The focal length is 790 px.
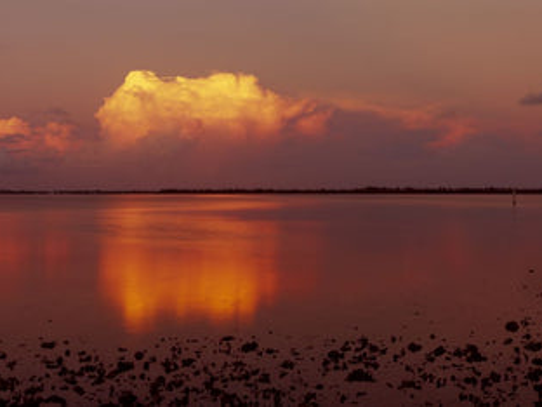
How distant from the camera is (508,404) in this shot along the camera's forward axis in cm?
965

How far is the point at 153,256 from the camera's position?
114 ft

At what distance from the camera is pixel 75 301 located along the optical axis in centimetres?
2061

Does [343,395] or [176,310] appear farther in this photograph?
[176,310]

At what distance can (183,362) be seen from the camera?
496 inches

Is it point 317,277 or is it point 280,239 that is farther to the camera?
point 280,239

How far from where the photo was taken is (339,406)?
9.97 meters

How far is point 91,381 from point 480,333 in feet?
23.2

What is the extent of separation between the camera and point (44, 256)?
35.1 meters

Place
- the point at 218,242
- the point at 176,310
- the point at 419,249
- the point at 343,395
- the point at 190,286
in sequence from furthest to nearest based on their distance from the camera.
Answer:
the point at 218,242, the point at 419,249, the point at 190,286, the point at 176,310, the point at 343,395

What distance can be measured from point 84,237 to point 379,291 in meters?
30.9

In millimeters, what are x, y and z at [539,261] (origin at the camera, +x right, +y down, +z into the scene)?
(10129, 2207, 28822)

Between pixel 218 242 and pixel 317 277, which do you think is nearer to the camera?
pixel 317 277

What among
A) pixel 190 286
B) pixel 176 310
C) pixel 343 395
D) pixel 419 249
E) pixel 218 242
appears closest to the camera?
pixel 343 395

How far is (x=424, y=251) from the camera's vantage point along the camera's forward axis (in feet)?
115

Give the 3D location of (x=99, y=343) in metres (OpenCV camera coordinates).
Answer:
(-3.09, 2.55, 14.79)

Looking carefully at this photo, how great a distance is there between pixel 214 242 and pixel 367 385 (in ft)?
110

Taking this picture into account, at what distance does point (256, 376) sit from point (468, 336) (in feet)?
15.0

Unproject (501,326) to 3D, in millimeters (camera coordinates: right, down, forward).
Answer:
(4528, 2418, 15101)

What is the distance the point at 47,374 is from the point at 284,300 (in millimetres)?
8819

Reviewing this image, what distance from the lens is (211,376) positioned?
1168cm

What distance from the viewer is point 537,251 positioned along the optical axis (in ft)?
110

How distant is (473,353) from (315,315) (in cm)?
564
